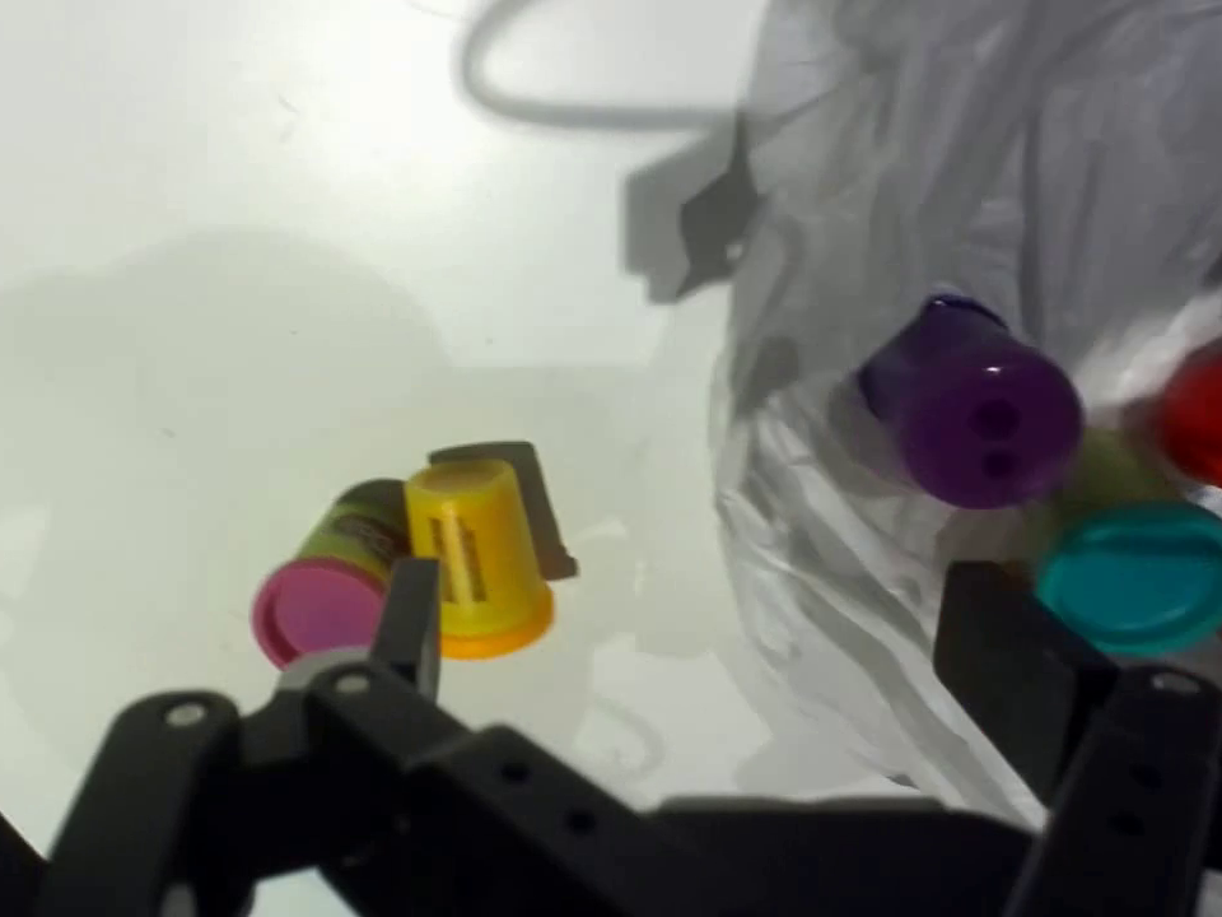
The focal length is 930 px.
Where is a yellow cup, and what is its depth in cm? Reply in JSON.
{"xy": [465, 504], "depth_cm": 30.0}
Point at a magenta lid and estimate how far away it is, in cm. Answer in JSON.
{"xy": [317, 606], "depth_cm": 30.6}
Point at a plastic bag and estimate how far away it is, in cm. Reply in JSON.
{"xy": [951, 189], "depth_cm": 20.8}
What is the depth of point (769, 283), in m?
0.22
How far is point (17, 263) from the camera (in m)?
0.32
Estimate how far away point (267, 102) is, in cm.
28.3
